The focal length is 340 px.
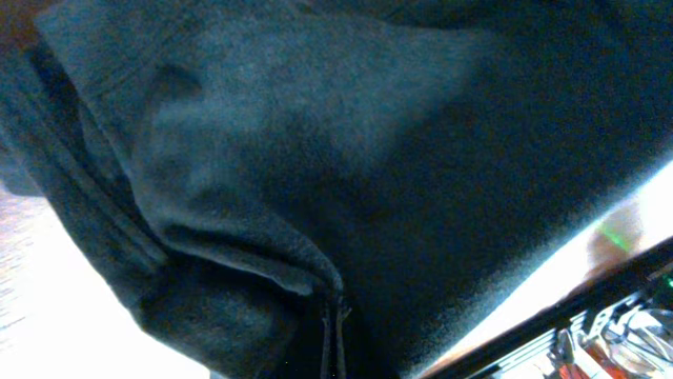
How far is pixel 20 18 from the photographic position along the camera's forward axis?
121mm

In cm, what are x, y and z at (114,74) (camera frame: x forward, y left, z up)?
(13.4, 8.9, 4.6)

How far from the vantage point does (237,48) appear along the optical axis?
13.9 centimetres

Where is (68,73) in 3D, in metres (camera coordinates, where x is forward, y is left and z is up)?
(0.130, 0.104, 0.045)

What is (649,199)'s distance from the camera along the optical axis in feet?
1.14

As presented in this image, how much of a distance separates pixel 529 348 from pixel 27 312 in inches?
18.90

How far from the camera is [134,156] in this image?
0.14 meters

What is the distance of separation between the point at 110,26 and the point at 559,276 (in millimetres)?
440

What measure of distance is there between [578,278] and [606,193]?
11.37 inches

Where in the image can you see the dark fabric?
(315, 158)

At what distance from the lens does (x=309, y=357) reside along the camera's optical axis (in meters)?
0.06

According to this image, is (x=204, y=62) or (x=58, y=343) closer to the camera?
(x=204, y=62)

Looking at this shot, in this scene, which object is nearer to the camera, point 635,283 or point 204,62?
point 204,62

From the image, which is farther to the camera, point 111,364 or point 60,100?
point 111,364

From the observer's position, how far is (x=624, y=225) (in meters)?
0.36

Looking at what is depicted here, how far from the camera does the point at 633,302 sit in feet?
1.35

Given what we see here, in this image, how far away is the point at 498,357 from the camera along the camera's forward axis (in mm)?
398

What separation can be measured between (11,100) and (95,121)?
2.7 cm
